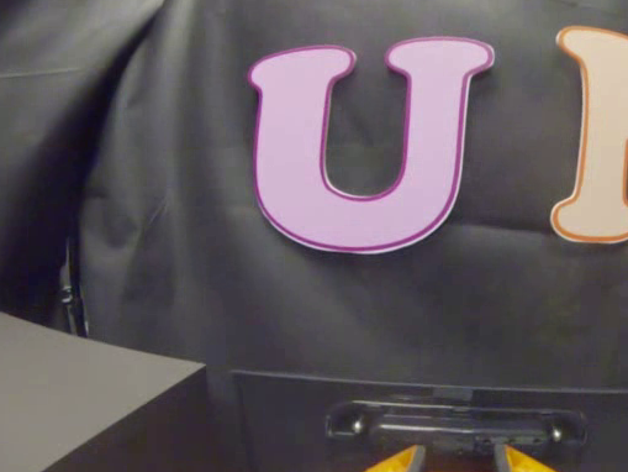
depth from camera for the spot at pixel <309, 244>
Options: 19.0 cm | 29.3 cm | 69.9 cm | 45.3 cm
45.3 cm
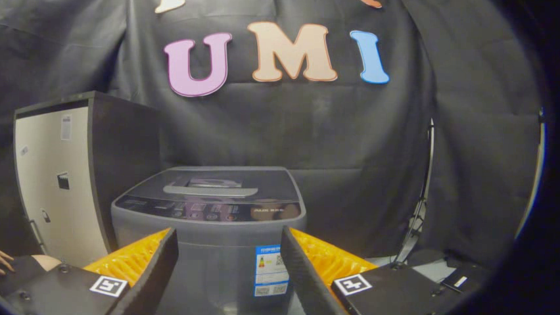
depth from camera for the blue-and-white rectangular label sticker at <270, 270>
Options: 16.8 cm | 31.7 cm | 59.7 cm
31.7 cm
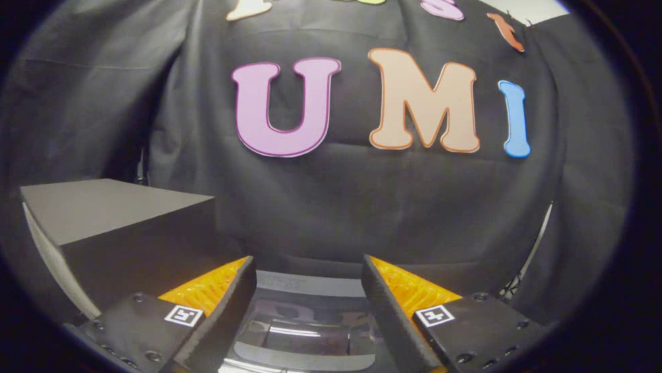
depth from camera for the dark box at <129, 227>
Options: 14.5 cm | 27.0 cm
14.5 cm
